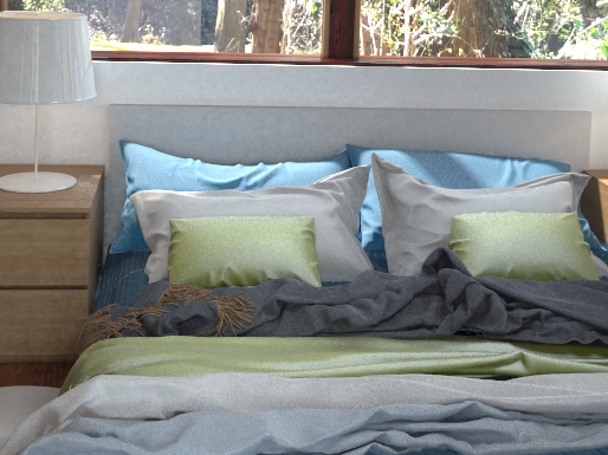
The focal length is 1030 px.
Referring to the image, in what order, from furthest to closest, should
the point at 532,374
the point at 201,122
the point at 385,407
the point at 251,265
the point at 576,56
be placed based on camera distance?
the point at 576,56 → the point at 201,122 → the point at 251,265 → the point at 532,374 → the point at 385,407

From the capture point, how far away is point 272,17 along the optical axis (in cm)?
399

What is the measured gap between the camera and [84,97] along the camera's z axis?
345cm

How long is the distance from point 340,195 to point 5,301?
114 cm

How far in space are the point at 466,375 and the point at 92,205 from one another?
1402 millimetres

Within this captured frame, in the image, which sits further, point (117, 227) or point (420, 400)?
point (117, 227)

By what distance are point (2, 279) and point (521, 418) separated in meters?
1.72

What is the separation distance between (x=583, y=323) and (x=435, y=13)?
1.68 metres

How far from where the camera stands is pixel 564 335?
278 cm

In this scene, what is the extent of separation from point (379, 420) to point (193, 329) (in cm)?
69

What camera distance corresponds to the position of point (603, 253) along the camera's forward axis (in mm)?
3808

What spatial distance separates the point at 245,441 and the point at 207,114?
1.87 m

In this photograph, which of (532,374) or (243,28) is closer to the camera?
(532,374)

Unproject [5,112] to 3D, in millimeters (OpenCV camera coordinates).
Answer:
(-1117, -423, 3838)

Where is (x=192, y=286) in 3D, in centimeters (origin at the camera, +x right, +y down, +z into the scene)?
(-33, 17, 313)

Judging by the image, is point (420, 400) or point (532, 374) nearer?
point (420, 400)

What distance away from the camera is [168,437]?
2224 mm

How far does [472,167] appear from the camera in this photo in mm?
3898

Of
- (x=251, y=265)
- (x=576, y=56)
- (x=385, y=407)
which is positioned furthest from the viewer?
(x=576, y=56)

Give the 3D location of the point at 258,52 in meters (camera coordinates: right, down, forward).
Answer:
(-0.18, -0.68, 4.02)

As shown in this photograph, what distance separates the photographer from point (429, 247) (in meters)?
3.44

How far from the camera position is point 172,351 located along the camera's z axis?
8.46 ft

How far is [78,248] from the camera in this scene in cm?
336
